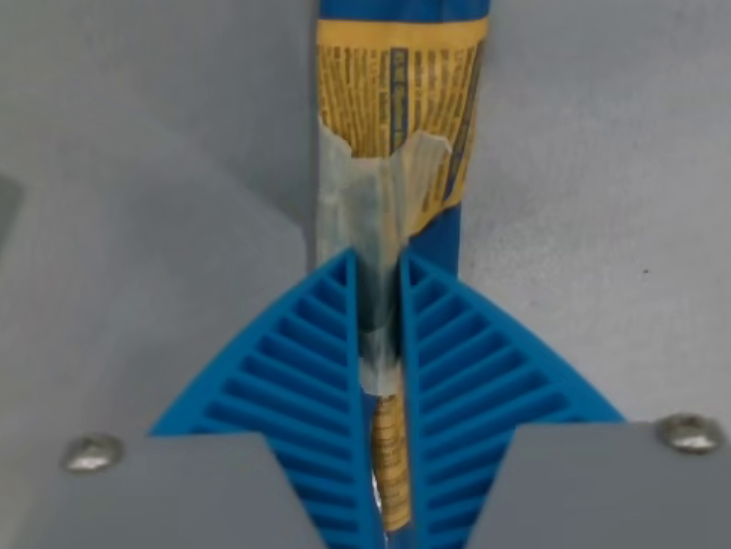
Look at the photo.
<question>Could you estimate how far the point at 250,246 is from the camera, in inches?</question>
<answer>8.8 inches</answer>
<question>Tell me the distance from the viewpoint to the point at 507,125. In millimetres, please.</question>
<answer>209 millimetres</answer>
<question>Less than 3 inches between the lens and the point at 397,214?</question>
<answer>No</answer>
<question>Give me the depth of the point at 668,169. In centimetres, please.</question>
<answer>21.5 centimetres</answer>
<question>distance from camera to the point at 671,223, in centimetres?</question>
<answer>22.1 centimetres</answer>
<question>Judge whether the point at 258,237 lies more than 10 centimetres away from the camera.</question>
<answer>Yes</answer>
